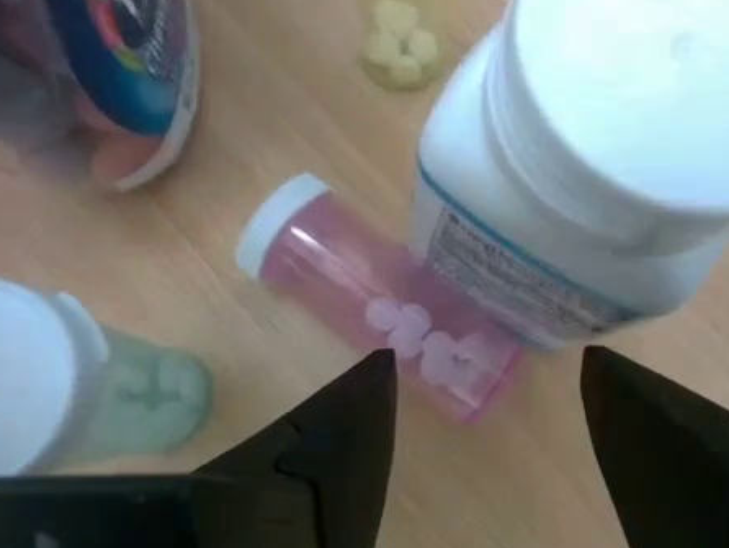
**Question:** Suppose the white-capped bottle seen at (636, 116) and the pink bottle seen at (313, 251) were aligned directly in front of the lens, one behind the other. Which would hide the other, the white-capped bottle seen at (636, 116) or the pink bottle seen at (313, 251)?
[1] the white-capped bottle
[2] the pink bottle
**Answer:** 1

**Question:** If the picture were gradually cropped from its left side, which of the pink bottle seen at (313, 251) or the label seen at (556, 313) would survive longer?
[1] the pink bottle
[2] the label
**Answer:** 2

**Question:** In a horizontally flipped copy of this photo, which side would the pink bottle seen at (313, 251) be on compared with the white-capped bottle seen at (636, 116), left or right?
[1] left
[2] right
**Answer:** 2

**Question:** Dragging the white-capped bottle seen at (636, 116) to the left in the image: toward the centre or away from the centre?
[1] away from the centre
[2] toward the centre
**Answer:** 2

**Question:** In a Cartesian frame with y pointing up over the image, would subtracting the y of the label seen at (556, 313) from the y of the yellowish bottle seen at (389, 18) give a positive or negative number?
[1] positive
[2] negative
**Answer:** 1

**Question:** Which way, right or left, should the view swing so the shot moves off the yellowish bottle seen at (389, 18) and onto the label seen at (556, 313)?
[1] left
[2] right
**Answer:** 2

